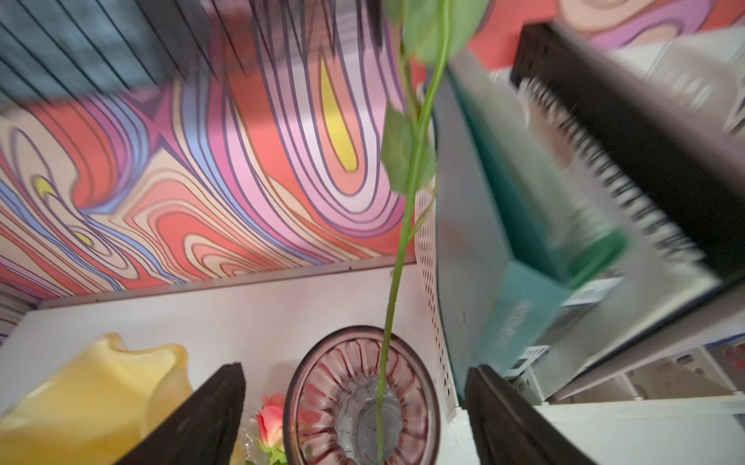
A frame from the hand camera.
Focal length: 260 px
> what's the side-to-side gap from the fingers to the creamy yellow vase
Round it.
21 centimetres to the left
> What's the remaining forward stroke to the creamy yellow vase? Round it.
about 7 centimetres
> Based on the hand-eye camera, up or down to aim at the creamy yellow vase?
down
